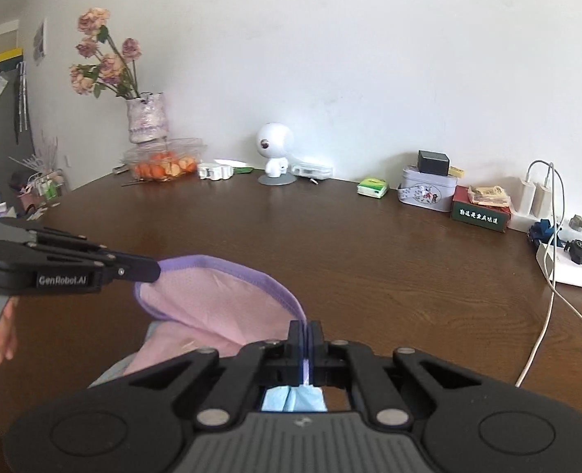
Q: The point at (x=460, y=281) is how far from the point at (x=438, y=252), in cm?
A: 6.9
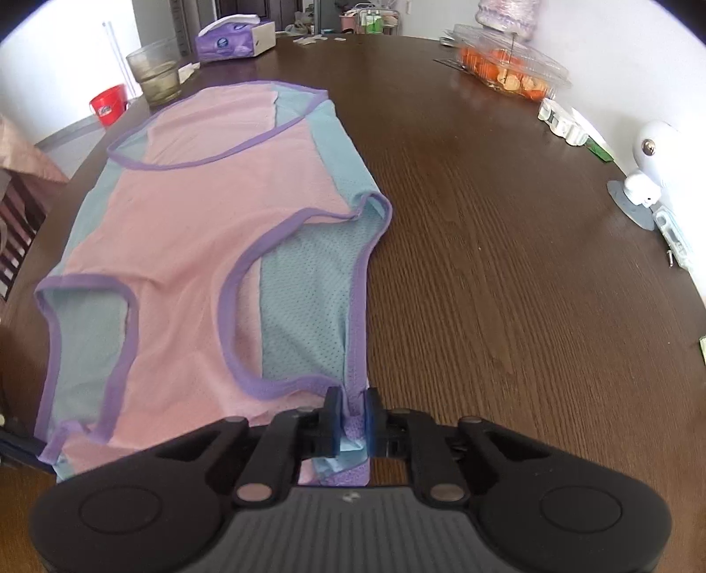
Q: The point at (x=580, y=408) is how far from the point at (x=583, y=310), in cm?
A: 8.0
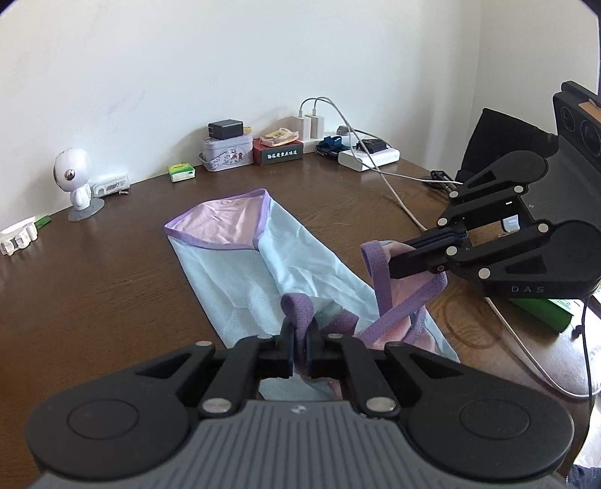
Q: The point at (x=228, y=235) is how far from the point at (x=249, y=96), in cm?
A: 40.1
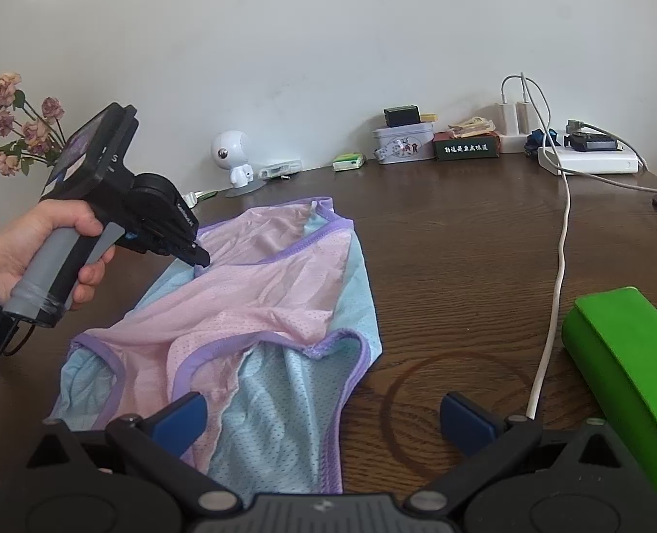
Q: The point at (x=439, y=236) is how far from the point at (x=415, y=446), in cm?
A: 21.2
